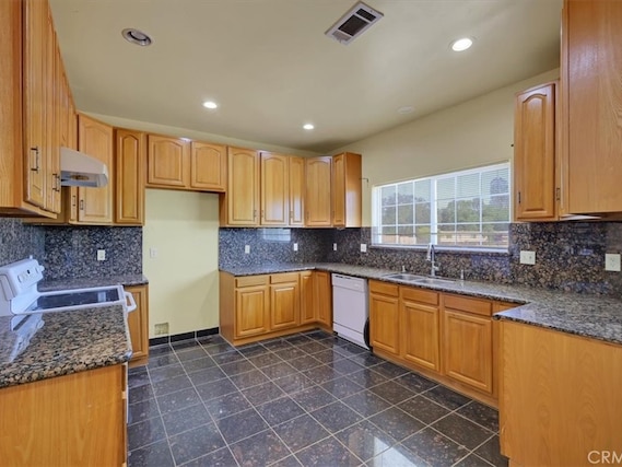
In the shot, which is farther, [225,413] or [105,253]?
[105,253]

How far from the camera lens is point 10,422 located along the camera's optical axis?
1.05 meters

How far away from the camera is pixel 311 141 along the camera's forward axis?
14.2 feet

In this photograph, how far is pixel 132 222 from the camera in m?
3.12

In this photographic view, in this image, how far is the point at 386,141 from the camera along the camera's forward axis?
12.5 feet

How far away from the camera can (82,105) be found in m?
3.04

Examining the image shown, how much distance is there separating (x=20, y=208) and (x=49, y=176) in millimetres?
388

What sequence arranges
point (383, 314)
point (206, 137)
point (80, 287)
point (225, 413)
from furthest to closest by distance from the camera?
point (206, 137) > point (383, 314) > point (80, 287) > point (225, 413)

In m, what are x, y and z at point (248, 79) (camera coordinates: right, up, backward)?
(-0.51, 1.26, -2.53)

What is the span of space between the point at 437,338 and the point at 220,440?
1.83 metres

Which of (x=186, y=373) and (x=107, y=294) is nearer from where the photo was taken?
(x=107, y=294)

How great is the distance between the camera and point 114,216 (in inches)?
120

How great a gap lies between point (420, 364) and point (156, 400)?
2219 millimetres

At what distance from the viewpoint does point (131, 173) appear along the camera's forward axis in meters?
3.14

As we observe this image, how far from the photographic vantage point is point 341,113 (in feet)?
10.7

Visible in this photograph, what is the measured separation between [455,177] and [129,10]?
2936 millimetres

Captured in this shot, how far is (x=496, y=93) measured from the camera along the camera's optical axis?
106 inches

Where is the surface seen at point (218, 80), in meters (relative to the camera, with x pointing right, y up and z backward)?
(-0.76, 1.26, -2.54)

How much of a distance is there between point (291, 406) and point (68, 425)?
1.53 m

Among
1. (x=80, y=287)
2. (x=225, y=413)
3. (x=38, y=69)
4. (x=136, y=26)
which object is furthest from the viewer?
(x=80, y=287)

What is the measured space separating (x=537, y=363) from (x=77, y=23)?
10.6 ft

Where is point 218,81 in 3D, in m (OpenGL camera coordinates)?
(-0.77, 1.26, -2.56)

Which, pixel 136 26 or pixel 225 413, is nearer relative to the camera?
pixel 136 26
